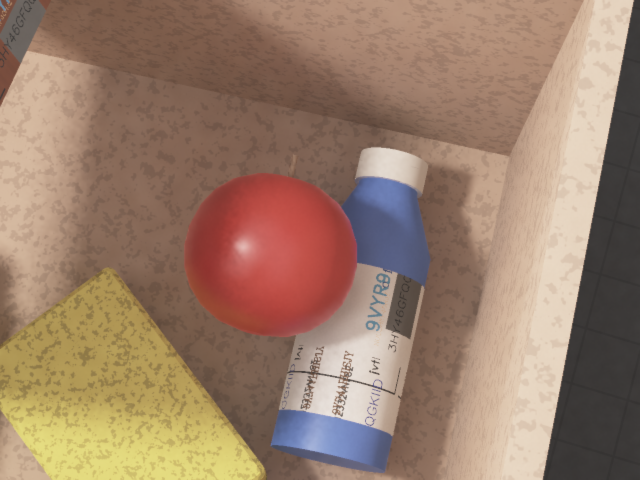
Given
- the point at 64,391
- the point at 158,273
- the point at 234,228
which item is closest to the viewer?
the point at 234,228

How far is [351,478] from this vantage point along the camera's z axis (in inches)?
25.05

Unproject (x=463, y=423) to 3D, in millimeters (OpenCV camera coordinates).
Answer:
(58, 74, 595)

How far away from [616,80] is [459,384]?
22.8 cm

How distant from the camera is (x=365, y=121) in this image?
66.7cm

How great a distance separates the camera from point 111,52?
0.654 meters

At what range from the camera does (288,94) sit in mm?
655

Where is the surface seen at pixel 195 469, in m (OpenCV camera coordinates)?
(-0.051, 0.093, 0.598)

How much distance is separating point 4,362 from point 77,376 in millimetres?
31

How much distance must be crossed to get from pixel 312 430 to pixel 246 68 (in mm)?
159

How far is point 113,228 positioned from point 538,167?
0.222 m

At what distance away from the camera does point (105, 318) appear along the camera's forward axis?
612mm

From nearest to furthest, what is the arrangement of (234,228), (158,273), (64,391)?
1. (234,228)
2. (64,391)
3. (158,273)

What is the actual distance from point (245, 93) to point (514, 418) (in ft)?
0.930

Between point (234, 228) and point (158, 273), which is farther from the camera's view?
point (158, 273)

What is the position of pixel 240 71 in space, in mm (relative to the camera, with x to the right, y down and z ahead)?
(-35, -73, 639)

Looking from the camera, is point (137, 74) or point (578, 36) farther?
point (137, 74)

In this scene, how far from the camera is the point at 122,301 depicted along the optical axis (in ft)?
2.014

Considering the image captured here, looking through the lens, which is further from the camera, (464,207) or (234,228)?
(464,207)

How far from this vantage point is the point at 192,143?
26.36 inches

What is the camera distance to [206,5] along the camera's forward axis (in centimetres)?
57.2

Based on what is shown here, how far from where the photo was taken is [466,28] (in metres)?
0.535

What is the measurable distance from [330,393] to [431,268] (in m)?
0.091
